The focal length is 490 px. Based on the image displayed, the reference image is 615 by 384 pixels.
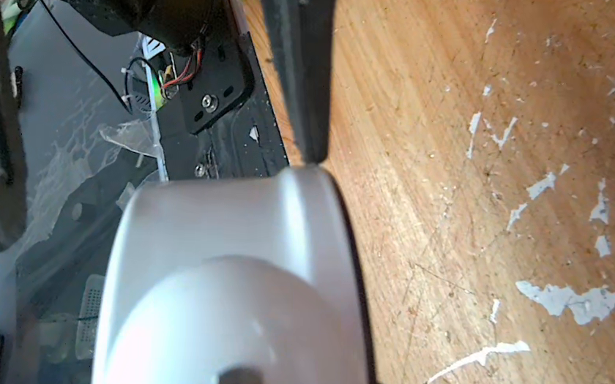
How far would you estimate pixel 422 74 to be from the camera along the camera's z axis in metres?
0.293

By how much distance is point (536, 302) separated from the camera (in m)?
0.246

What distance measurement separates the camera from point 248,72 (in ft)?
1.228

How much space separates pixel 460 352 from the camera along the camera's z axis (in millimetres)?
261

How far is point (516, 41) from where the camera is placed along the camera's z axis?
0.266 m

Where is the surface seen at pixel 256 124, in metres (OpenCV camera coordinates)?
(-0.040, -0.048, 0.364)

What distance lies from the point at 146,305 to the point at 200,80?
1.145ft

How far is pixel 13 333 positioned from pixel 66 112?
244mm

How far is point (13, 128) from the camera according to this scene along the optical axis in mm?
124

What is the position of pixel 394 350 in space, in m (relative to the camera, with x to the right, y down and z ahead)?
(0.043, 0.076, 0.280)

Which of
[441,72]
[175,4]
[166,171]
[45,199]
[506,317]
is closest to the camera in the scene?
[506,317]

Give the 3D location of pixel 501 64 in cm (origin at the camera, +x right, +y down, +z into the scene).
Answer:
(9.9, -6.4, 26.9)

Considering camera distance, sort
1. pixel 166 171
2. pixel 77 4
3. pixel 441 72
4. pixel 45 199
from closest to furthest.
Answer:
pixel 441 72 → pixel 77 4 → pixel 166 171 → pixel 45 199

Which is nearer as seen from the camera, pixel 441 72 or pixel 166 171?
pixel 441 72

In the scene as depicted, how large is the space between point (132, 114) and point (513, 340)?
364 millimetres

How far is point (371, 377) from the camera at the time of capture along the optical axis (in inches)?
3.13

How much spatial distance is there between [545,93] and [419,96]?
6.3 cm

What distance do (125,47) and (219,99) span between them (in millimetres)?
183

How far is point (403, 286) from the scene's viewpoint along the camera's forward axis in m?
0.282

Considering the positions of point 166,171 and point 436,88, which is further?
point 166,171

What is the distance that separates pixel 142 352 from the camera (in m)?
0.069

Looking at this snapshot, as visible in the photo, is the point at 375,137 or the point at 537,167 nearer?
the point at 537,167

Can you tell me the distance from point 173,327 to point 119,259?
22mm
